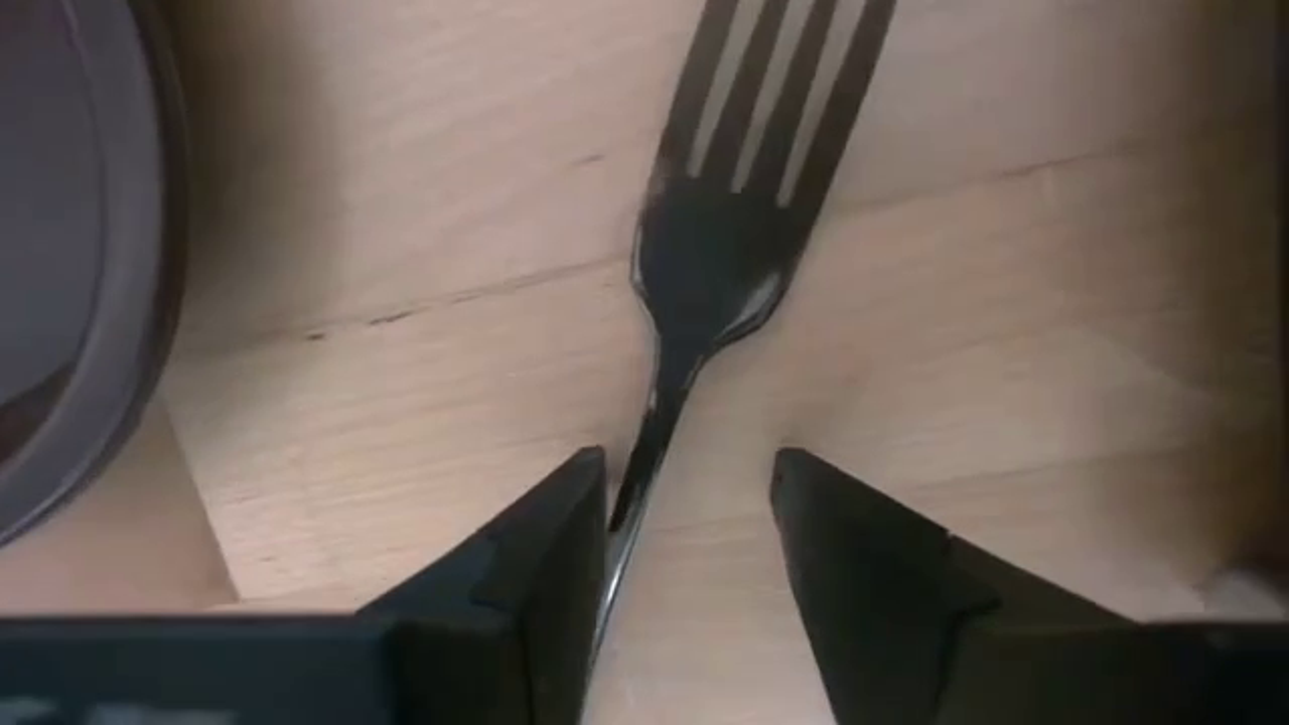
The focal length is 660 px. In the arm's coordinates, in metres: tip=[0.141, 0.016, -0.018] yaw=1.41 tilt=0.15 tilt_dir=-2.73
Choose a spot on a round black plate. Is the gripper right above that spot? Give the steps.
Round black plate: at (69, 291)
Where the gripper would land: (708, 474)
Error right in the image ≈ -0.101 m
Error up in the image ≈ 0.030 m
Image right, in the arm's axes = (cos(yaw), sin(yaw)) = (cos(1.41), sin(1.41)) = (0.160, 0.987)
Image up, in the arm's axes = (-sin(yaw), cos(yaw)) = (-0.987, 0.160)
Move = error right * image right + error up * image up = -0.101 * (0.160, 0.987) + 0.030 * (-0.987, 0.160) = (-0.046, -0.095) m
Goal = tip + move = (0.141, 0.016) + (-0.046, -0.095) = (0.095, -0.079) m
Distance to move = sqrt((-0.046)^2 + (-0.095)^2) = 0.106 m
Lined up (within 0.02 m)? 0.106 >= 0.02, so no
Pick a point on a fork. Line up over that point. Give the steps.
Fork: at (722, 238)
Where the gripper would land: (708, 474)
Error right in the image ≈ 0.001 m
Error up in the image ≈ 0.039 m
Image right, in the arm's axes = (cos(yaw), sin(yaw)) = (cos(1.41), sin(1.41)) = (0.160, 0.987)
Image up, in the arm's axes = (-sin(yaw), cos(yaw)) = (-0.987, 0.160)
Move = error right * image right + error up * image up = 0.001 * (0.160, 0.987) + 0.039 * (-0.987, 0.160) = (-0.038, 0.007) m
Goal = tip + move = (0.141, 0.016) + (-0.038, 0.007) = (0.103, 0.023) m
Distance to move = sqrt((-0.038)^2 + 0.007^2) = 0.039 m
Lined up before moving (within 0.02 m)? 0.039 >= 0.02, so no
